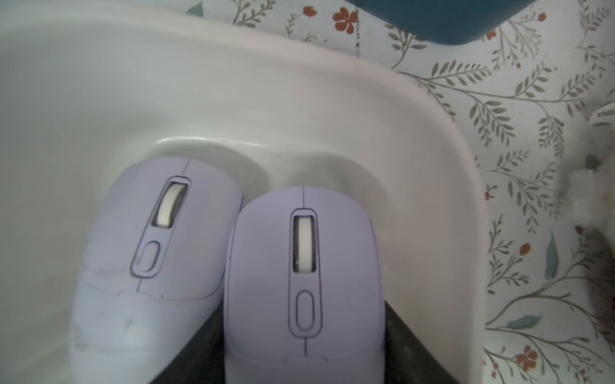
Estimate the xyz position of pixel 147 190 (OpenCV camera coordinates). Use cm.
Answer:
(-6.3, 0.1, 8.6)

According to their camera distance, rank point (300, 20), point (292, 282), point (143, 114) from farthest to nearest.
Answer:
1. point (300, 20)
2. point (143, 114)
3. point (292, 282)

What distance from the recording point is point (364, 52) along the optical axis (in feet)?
0.46

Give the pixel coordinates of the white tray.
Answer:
(332, 110)

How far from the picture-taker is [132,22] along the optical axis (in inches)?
2.61

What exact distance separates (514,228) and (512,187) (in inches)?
1.06

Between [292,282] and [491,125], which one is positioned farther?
[491,125]

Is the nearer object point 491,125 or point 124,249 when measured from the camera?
point 124,249

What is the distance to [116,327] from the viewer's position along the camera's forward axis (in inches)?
2.93

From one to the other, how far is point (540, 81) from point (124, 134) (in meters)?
0.28

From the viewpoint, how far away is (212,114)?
11.0 centimetres

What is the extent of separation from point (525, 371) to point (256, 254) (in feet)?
0.67

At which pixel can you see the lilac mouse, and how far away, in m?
(299, 266), 0.074 m

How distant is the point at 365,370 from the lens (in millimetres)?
67

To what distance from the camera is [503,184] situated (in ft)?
0.49

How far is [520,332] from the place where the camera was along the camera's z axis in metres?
0.15

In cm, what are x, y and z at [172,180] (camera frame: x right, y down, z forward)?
(-5.4, -0.3, 8.8)

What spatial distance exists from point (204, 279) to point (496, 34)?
0.24 m

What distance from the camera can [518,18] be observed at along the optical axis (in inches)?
6.33
